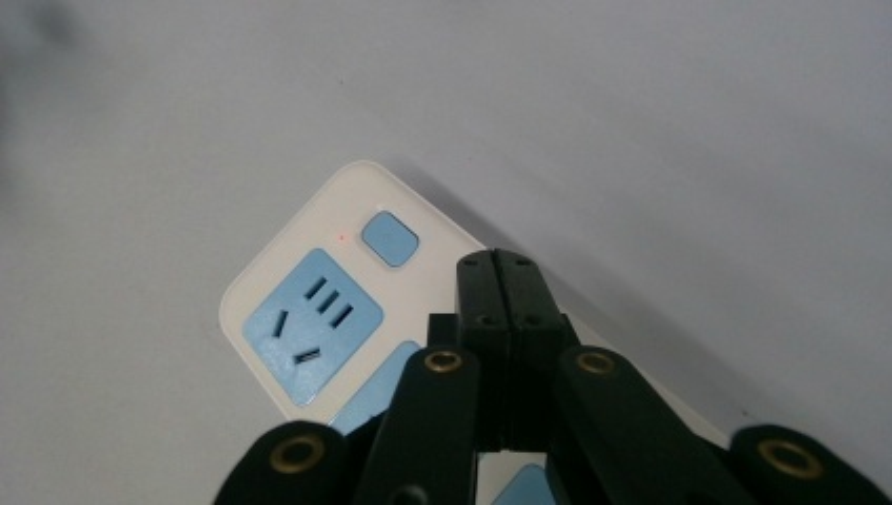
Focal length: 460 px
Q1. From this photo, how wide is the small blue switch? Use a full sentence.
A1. The width across the small blue switch works out to 11 mm.

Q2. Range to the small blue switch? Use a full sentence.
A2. From the viewpoint of this photo, the small blue switch is 132 mm away.

